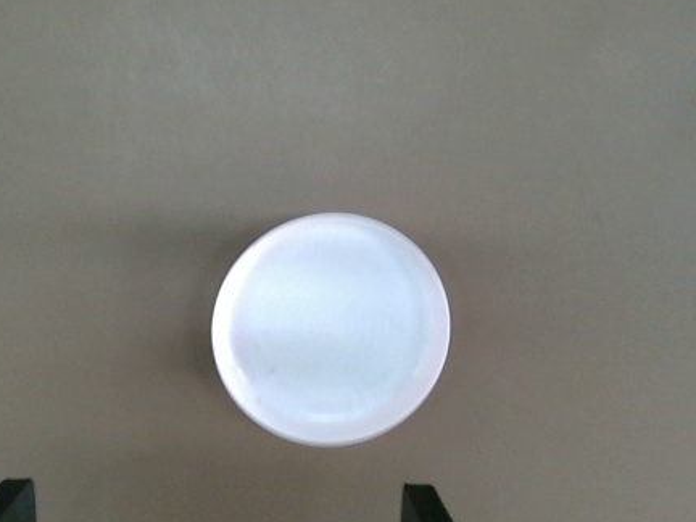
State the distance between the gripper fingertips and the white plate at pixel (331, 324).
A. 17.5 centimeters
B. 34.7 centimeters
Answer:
B.
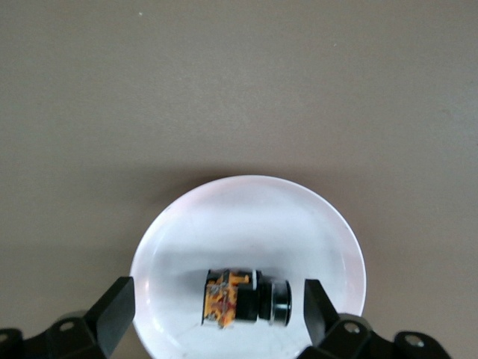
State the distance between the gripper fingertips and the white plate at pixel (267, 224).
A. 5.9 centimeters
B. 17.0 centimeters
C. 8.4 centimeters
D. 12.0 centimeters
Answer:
C.
